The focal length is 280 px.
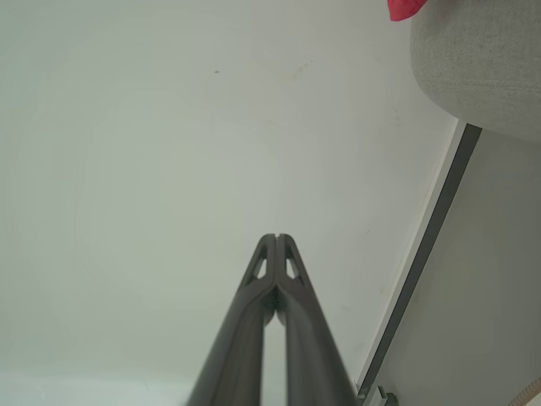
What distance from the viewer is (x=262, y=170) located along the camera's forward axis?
64.6cm

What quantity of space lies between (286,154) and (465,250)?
0.48 meters

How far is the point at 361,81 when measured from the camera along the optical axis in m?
0.57

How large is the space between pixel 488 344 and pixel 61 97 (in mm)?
1020

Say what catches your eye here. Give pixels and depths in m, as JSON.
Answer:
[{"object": "seat", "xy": [528, 73], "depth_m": 0.181}]

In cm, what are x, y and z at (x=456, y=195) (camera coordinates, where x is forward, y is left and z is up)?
(67.5, -47.2, 2.0)

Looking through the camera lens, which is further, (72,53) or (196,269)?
(196,269)

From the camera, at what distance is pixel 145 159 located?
0.63 meters

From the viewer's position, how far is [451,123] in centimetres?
60.9

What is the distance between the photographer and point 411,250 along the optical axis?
0.74 m

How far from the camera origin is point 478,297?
22.30 inches

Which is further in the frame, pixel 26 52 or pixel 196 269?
pixel 196 269

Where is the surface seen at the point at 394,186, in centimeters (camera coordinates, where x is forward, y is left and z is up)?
(67.0, -30.5, 4.2)

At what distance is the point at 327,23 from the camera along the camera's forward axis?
1.739ft

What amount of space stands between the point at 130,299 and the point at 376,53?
881 mm

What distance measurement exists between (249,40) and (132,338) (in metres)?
0.91

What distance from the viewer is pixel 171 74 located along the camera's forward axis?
0.56m

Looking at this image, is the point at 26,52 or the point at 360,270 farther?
the point at 360,270
